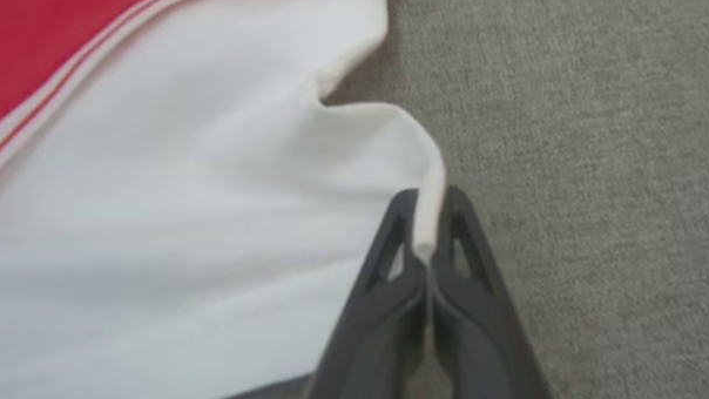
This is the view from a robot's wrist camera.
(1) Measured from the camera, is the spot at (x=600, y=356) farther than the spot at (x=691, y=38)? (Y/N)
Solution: N.
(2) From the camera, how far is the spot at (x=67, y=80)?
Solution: About 14.4 cm.
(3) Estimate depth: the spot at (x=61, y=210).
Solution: About 13.3 cm.
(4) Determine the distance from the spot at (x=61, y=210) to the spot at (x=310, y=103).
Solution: About 5.8 cm.
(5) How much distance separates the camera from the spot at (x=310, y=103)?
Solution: About 12.4 cm.
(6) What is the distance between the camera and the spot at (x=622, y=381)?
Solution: About 10.5 cm.
